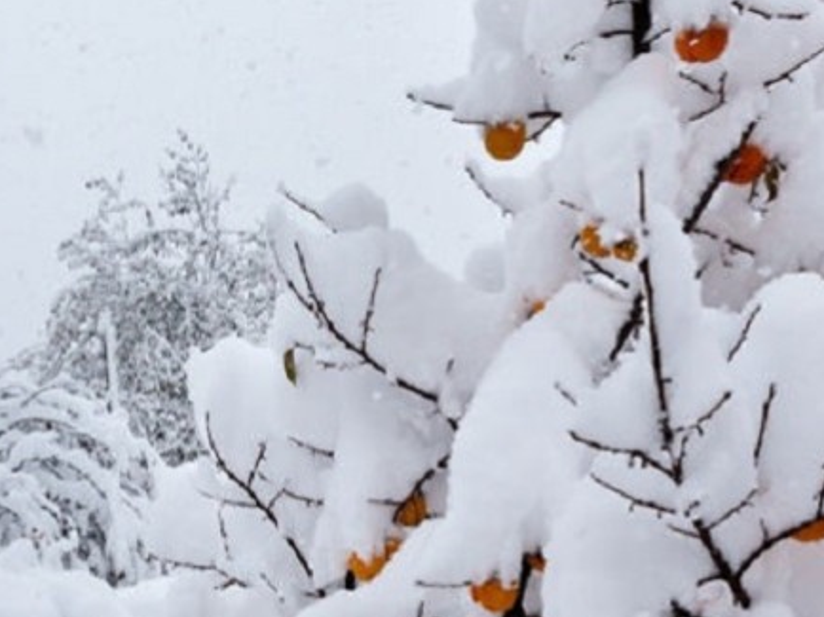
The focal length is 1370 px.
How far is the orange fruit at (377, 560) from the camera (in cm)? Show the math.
Endpoints: (347, 568), (401, 544)
Physical size ≈ 6.1 cm
Apparent size = √((401 - 347)² + (568 - 544)²) = 59 px
Depth = focal length × physical size / apparent size = 1370 × 6.1 / 59 = 141.6 cm
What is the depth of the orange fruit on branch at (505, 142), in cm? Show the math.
Endpoints: (481, 139), (527, 139)
Physical size ≈ 4.8 cm
Apparent size = 527 - 481 = 46 px
Depth = focal length × physical size / apparent size = 1370 × 4.8 / 46 = 143.0 cm
